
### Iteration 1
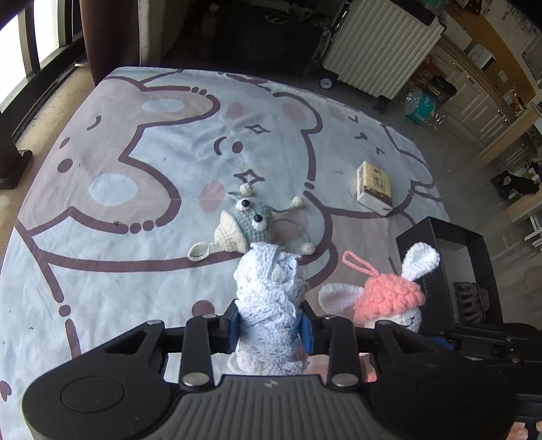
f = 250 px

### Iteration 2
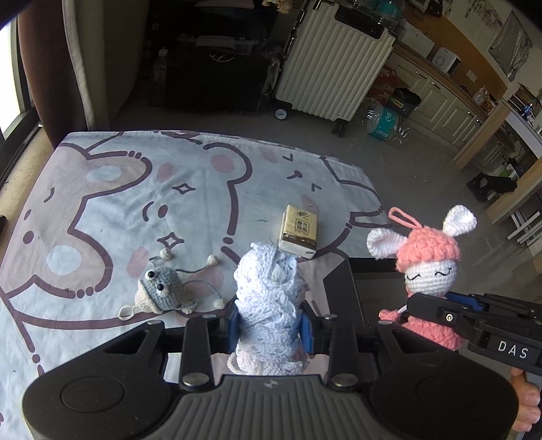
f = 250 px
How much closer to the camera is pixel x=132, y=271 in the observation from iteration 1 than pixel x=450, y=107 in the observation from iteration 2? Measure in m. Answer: 1.108 m
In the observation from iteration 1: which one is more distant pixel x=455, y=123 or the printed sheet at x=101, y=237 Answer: pixel x=455, y=123
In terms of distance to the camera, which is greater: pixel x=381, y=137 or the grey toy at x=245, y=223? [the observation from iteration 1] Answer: pixel x=381, y=137
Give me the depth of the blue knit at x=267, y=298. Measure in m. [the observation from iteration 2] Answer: 0.125 m
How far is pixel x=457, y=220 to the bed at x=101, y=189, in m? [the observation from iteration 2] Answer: 0.462 m
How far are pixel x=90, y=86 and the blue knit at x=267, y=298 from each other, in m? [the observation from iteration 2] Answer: 0.519 m
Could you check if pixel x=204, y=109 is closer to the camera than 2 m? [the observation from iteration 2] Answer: yes
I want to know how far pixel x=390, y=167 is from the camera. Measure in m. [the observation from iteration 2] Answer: 1.008 m
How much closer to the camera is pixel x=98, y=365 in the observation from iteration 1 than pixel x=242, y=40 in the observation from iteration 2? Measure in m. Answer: 0.578 m
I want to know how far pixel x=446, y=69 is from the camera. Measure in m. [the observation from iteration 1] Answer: 1.000 m
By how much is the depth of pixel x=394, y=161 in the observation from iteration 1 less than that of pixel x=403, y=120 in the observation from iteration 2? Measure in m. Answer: 0.612 m
